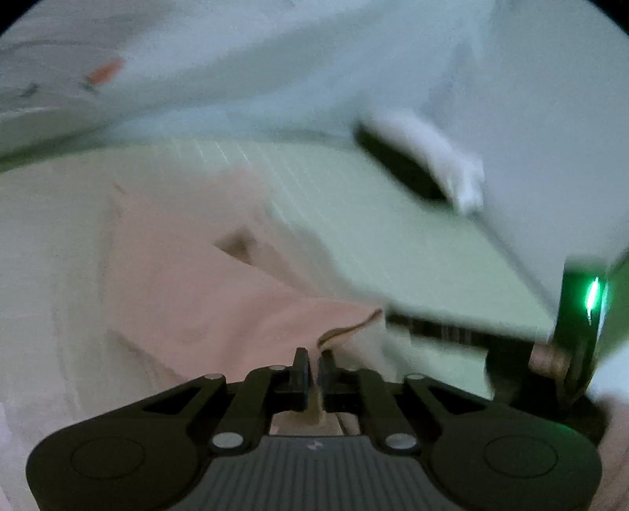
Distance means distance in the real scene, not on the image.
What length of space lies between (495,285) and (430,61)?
2.078 feet

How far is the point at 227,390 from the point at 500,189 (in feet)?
2.73

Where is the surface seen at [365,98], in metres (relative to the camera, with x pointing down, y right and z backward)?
(-0.466, 0.120, -0.632)

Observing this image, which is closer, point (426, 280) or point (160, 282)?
point (160, 282)

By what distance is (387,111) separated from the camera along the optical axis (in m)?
0.61

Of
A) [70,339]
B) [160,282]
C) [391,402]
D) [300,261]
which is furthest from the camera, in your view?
[300,261]

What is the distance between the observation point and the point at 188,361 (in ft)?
0.66

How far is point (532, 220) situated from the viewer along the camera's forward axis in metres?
0.60

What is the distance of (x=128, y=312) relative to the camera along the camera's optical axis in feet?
0.71

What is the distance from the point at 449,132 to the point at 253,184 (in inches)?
26.22

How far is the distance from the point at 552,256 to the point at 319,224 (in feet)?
2.06

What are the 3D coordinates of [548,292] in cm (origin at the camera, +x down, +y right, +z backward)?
(2.7, 57.7, -56.9)

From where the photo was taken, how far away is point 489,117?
61.1cm

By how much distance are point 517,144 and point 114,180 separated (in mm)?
867

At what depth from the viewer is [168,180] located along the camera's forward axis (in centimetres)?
33.6

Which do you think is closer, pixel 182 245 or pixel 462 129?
pixel 182 245

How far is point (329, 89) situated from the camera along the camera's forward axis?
566 mm

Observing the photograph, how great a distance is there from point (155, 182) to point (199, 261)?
163mm

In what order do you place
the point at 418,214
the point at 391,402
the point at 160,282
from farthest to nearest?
the point at 418,214 > the point at 160,282 > the point at 391,402

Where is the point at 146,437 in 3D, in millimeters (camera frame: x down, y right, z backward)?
(36, -40, -52)

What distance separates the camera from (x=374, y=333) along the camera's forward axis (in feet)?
0.97

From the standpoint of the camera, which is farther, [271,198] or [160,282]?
[271,198]

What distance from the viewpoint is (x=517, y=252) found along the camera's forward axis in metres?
0.64
